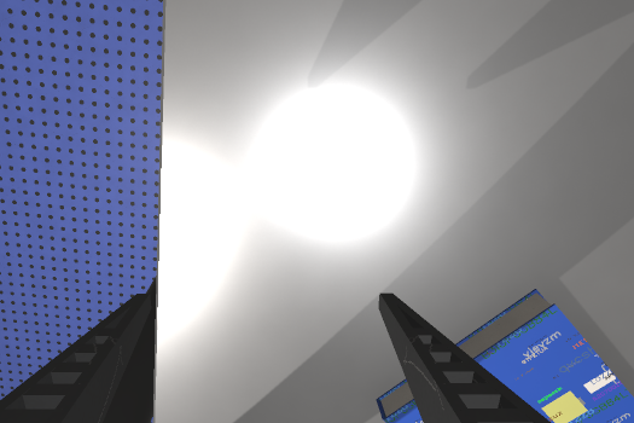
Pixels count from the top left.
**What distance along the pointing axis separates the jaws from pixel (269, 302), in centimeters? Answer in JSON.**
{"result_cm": 11.0}

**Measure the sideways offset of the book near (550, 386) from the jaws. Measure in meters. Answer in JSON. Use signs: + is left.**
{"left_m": -0.183}

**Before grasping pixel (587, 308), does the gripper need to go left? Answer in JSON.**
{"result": false}

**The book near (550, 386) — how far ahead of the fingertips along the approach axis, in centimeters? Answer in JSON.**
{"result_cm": 9.1}

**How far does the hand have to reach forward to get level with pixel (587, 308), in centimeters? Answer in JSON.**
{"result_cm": 10.8}

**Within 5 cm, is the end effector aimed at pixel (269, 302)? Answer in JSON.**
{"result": false}

